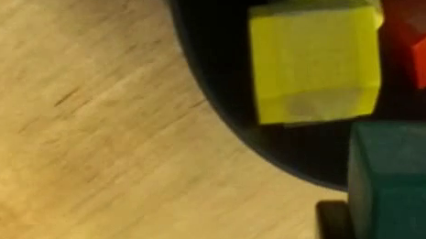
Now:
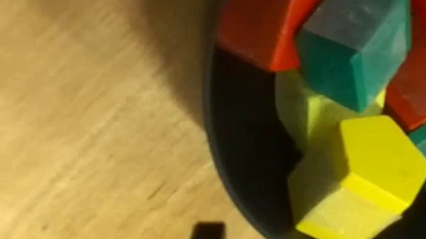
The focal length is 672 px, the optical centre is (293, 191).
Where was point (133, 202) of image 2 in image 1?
[39, 104]
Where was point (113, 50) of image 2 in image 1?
out of view
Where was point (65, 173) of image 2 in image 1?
out of view
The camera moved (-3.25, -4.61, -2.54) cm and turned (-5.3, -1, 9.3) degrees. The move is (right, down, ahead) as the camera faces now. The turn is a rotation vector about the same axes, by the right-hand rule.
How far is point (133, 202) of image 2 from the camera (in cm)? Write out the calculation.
In image 1: (39, 104)
Lens distortion: small
With the camera's turn undone = (39, 104) rotated by (5.3, 1, -9.3) degrees = (33, 83)
Shift in y = 83 − 202 = -119 px
Pixels from centre = 83 − 191 = -108 px
Depth = (focal length × move down − pixels from centre × move ahead) / shift = (672 × (-4.61) − (-108) × (-2.54)) / (-119) = (-3097.92 − 274.32) / (-119) = -3372.24 / (-119) = 28.3 cm
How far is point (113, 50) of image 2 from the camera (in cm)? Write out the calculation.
In image 1: out of view, so can't triangulate
Estimated depth ≈ 24.6 cm
